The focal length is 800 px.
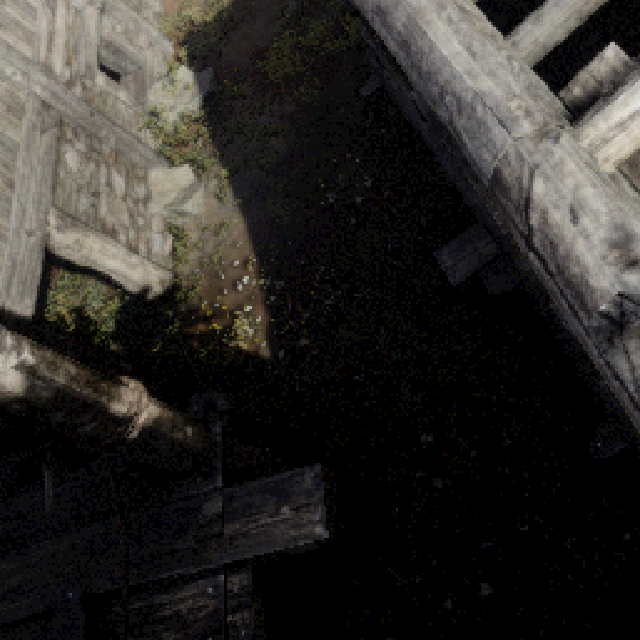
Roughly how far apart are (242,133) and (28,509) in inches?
219

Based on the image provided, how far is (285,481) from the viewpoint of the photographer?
17.7 ft

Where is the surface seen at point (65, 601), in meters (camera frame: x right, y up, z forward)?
(-1.69, -1.85, 5.62)

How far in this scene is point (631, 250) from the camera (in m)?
3.30

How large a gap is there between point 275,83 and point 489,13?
3.07m

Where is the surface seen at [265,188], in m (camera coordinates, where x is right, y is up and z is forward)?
(-0.66, 1.64, 9.56)

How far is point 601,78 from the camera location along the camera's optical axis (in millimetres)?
4132

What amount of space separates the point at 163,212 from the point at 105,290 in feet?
4.35

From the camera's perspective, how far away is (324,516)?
16.8ft

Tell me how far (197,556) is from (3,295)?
3.50m

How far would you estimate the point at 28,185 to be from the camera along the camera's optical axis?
830 cm

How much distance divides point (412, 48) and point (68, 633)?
4.36 meters

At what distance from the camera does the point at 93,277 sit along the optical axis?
35.4 ft

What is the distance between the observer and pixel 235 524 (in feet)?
17.7

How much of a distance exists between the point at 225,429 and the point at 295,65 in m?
5.92

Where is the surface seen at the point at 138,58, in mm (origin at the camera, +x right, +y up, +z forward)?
(-2553, 3719, 10978)

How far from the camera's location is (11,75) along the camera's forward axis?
339 inches

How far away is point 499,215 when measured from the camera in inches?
163
